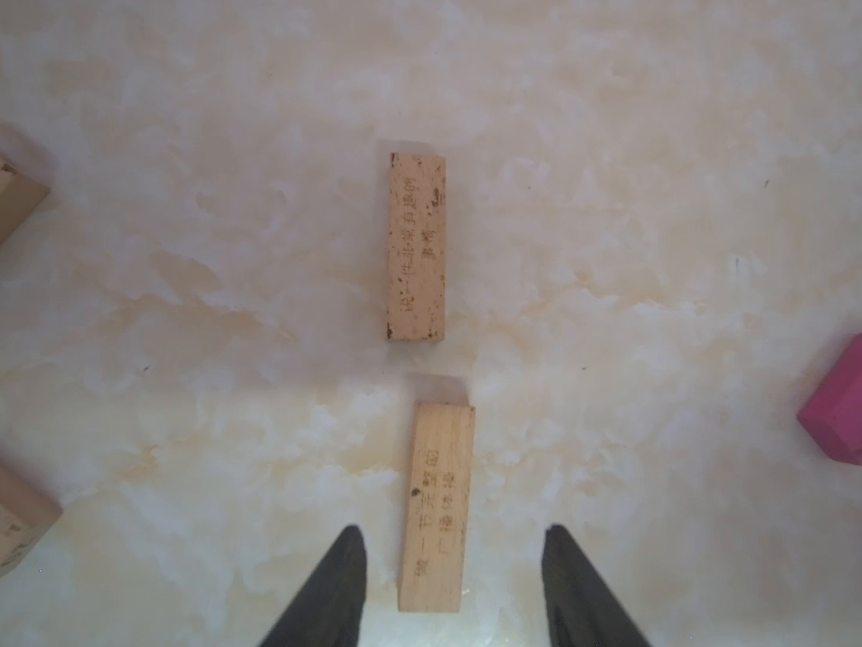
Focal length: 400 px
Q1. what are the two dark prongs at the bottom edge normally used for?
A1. gripping and picking things up

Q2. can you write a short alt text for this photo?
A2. wooden blocks with chinese writing and a pink block on a pale marbled surface, seen from above a gripper.

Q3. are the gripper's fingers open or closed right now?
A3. open

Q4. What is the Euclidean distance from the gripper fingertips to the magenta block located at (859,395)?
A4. about 0.218 m

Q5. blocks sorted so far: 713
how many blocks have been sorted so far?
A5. 713 blocks

